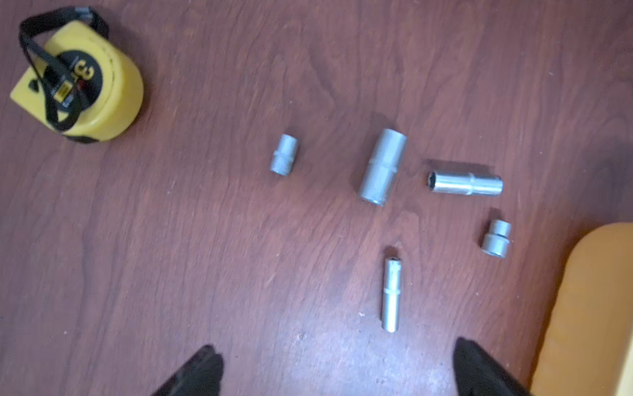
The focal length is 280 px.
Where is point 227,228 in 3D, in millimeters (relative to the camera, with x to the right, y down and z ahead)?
(-60, 19, 197)

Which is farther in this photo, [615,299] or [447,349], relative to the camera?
[447,349]

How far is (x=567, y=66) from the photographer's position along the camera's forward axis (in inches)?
7.46

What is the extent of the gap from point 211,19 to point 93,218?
147 mm

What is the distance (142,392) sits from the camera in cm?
20.2

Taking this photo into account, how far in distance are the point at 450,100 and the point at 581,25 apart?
0.378 feet

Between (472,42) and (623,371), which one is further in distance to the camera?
(472,42)

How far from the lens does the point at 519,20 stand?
189 millimetres

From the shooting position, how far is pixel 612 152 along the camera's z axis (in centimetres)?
19.1

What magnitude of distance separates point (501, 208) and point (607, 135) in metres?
0.10

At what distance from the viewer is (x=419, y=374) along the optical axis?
0.653ft

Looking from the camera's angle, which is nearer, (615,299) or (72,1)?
(615,299)

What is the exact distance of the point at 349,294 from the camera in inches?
7.79

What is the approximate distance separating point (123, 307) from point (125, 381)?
47 millimetres

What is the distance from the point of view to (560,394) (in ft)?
0.54

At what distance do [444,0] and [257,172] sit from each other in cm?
17.6

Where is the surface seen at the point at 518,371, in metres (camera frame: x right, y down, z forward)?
(0.151, 0.122, 0.197)

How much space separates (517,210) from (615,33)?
147 mm

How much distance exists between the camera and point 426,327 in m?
0.20

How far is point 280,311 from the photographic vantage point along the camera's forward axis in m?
0.20

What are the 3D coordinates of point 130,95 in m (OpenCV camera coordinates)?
(-0.110, -0.057, 0.175)
